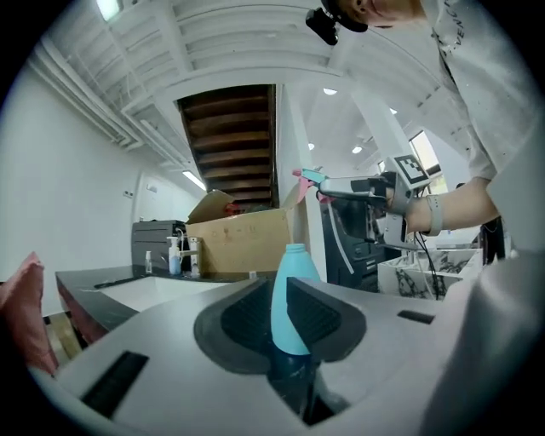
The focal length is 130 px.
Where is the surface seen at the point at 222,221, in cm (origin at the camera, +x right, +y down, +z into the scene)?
(-23.3, 2.5, 55.4)

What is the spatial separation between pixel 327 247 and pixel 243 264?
28.76 inches

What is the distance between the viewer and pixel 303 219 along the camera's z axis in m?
0.93

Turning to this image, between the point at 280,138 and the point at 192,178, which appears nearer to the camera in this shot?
the point at 280,138

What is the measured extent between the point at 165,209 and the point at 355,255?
3.46 meters

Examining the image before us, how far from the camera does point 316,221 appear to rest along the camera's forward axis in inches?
32.00

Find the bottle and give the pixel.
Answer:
(280, 303)

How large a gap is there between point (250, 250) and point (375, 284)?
1.00 metres

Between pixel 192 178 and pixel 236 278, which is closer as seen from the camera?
pixel 236 278

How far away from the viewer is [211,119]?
1420 mm

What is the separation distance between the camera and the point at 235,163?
1.98 m

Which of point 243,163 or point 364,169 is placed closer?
point 243,163

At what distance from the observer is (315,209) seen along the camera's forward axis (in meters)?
0.83

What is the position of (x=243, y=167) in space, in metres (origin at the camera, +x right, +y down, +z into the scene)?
(-0.520, -0.819, 2.032)

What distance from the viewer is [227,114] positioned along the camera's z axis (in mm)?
1442

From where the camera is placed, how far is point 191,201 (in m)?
3.47

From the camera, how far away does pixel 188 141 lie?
148.4cm

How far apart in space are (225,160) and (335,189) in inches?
80.37
